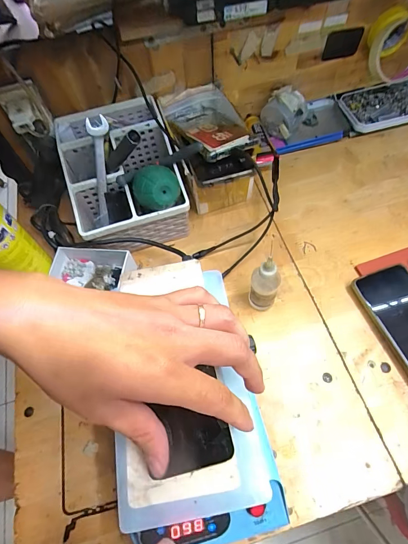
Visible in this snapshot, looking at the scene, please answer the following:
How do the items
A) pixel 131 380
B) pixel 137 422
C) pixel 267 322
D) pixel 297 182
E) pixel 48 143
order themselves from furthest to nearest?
pixel 297 182 > pixel 48 143 > pixel 267 322 > pixel 137 422 > pixel 131 380

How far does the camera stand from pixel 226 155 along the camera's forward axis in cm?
41.3

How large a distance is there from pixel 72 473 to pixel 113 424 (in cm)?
21.5

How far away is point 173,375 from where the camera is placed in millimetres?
183

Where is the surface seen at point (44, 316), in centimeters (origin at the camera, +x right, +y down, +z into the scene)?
(-9.3, 2.6, 18.6)

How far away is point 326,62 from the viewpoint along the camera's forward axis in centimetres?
50.0

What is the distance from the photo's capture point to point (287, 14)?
419mm

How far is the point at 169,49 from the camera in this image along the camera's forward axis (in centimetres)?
44.2

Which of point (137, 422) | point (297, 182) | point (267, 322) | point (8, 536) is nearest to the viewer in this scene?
point (137, 422)

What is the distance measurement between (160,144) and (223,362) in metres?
0.377

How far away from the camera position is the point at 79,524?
327mm

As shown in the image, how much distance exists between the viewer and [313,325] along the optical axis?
1.340 feet

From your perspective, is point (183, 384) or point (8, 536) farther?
point (8, 536)

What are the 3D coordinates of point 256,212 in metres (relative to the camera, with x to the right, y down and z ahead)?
(0.087, -0.097, 0.518)

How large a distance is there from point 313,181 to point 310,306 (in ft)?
0.697

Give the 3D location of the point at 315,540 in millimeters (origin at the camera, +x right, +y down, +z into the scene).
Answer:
(295, 706, 839)

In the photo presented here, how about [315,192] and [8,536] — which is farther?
[8,536]

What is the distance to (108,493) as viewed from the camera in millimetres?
341

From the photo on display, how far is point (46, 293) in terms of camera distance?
0.199 meters

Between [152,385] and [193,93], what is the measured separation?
0.465 metres

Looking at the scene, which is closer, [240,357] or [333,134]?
[240,357]

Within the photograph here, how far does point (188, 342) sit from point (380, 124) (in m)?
0.517

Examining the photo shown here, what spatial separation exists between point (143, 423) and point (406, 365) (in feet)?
1.050
